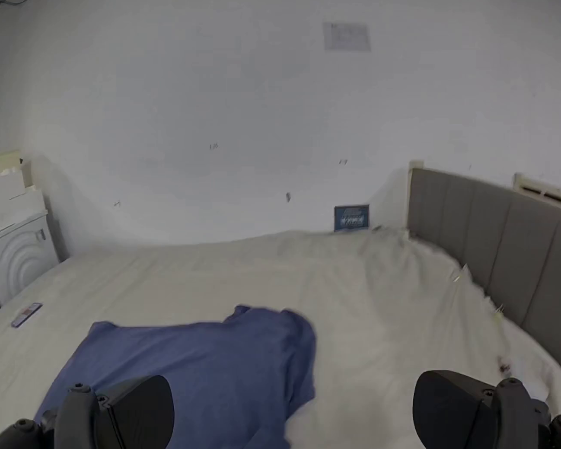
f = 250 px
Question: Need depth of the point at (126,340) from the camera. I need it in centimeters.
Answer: approximately 49.4 centimeters

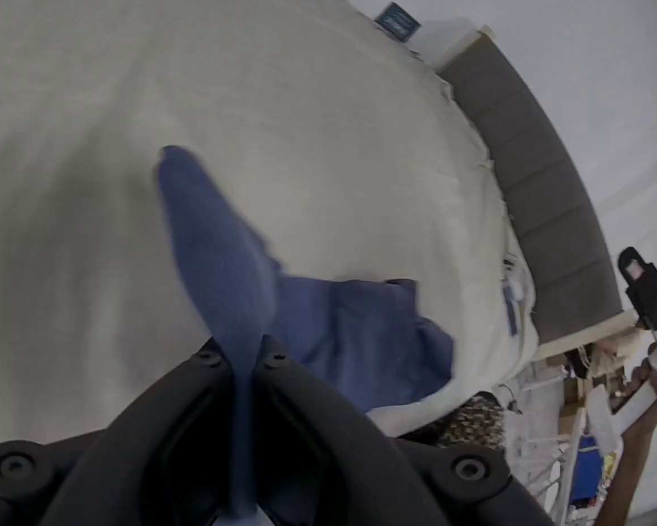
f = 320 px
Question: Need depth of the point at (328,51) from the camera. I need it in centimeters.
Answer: approximately 57.3 centimeters

